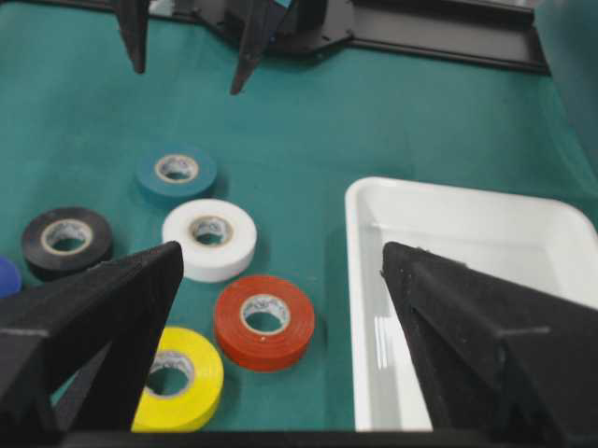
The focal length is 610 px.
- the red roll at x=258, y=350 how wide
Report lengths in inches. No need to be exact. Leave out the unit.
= 3
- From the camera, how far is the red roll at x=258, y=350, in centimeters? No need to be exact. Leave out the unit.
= 41
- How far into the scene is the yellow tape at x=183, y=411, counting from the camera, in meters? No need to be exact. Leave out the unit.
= 0.37
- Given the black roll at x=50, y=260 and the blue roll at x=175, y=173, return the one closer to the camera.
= black roll
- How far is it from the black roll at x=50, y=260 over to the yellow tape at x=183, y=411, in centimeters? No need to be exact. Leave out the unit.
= 15
